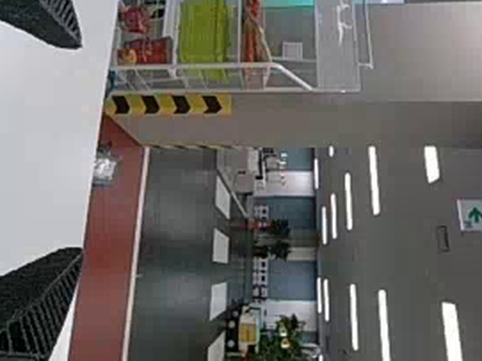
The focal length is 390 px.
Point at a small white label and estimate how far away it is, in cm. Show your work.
Location: (475, 212)
Edge pixels: (476, 200), (476, 230)
Span in pixels = 230 - 200 = 30 px
Actual span ≈ 22.3 cm
Distance = focal length · actual span / span in pixels = 390 · 22.3 / 30 = 289.9 cm
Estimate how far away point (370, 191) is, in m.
7.110
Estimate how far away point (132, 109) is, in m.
2.412
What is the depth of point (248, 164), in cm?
802.5
